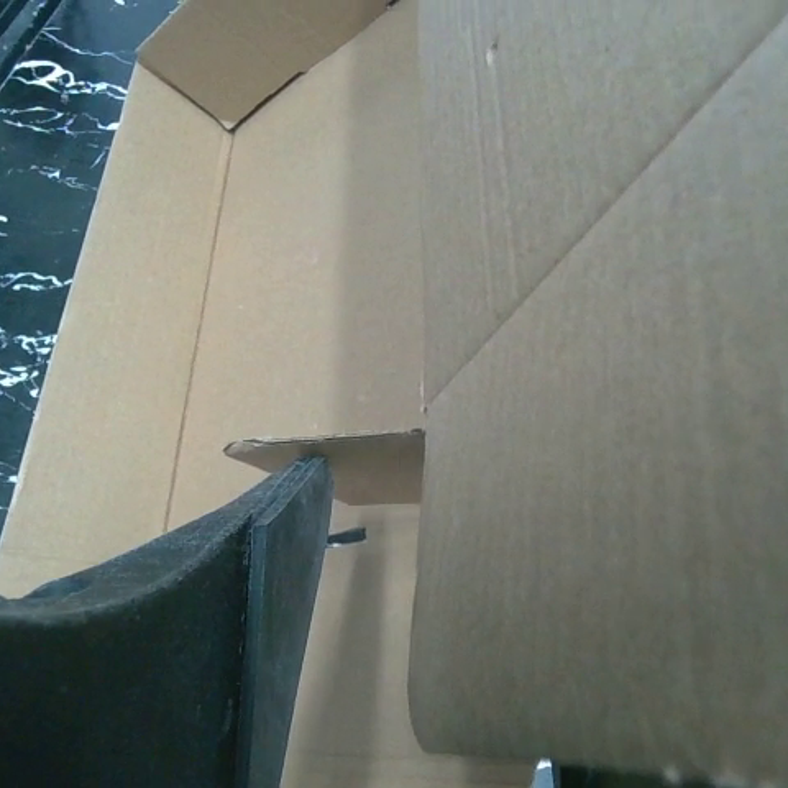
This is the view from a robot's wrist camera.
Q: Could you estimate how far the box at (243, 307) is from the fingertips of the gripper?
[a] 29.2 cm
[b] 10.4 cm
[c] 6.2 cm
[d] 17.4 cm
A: [d] 17.4 cm
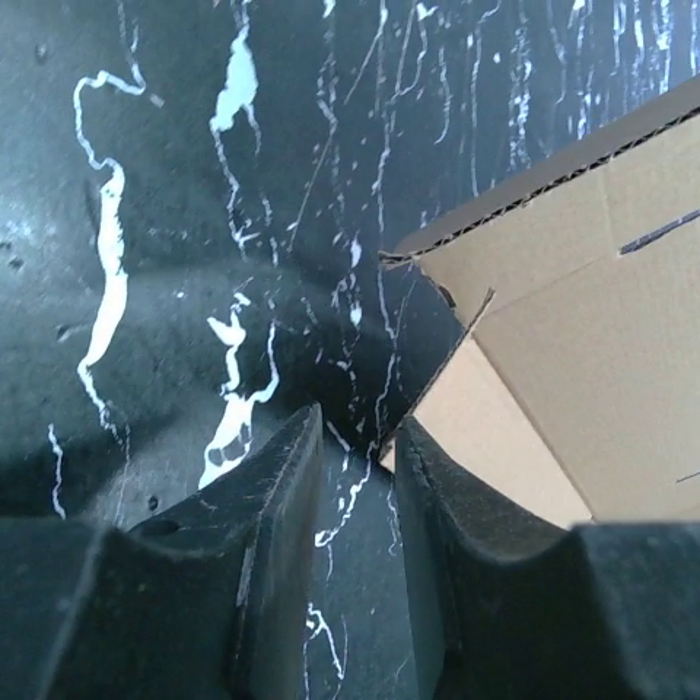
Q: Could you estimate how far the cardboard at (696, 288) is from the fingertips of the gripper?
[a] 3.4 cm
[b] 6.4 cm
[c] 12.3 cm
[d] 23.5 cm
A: [c] 12.3 cm
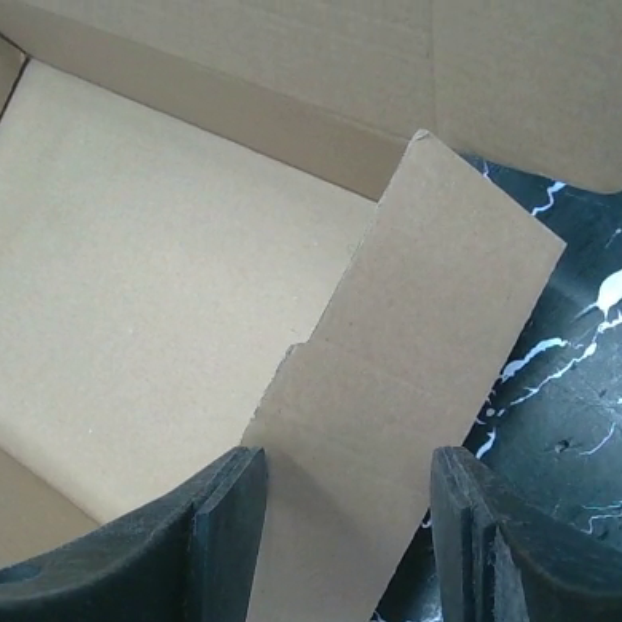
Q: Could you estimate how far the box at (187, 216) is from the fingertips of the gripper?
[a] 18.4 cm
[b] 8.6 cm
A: [a] 18.4 cm
